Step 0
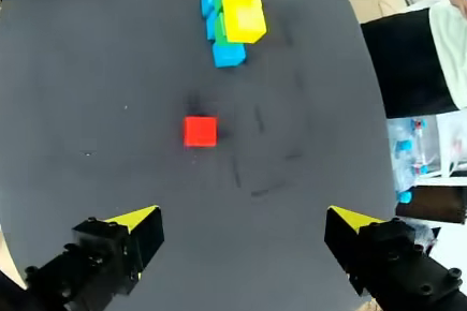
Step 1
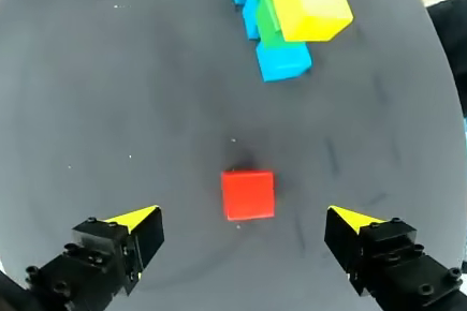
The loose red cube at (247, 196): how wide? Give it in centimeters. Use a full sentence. Side to side, the width of the loose red cube at (247, 196) is about 3.3 centimeters.
